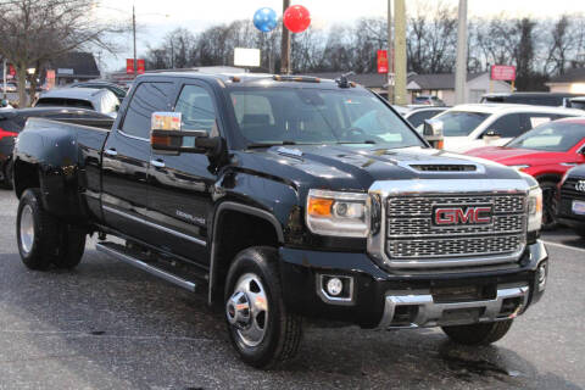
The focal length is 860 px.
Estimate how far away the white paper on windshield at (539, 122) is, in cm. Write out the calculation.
Edges: (530, 122), (550, 118)
Physical span ≈ 36.4 cm
Span in the image = √((550 − 530)² + (122 − 118)²) = 20 px
Distance from the camera = focal length × physical span ÷ span in the image = 860 × 36.4 ÷ 20 = 1565.2 cm
